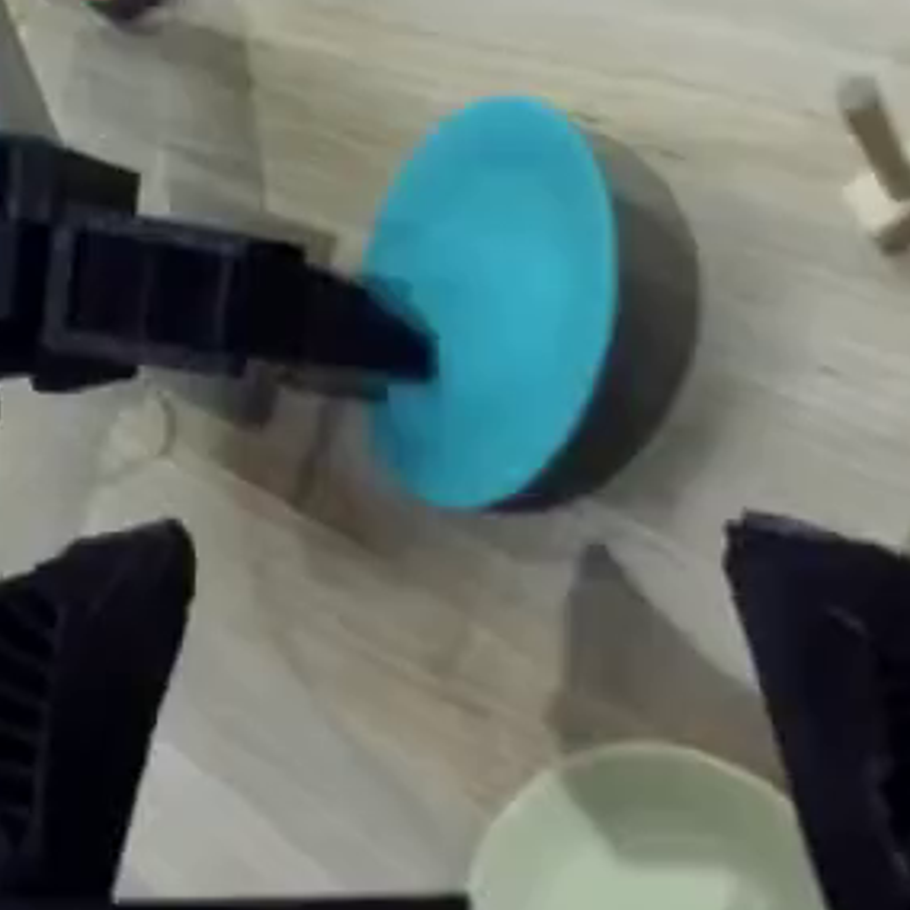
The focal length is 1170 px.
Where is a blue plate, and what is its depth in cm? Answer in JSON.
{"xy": [491, 251], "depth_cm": 33.4}
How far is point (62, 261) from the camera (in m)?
0.302
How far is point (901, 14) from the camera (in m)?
0.301
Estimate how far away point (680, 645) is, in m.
0.309
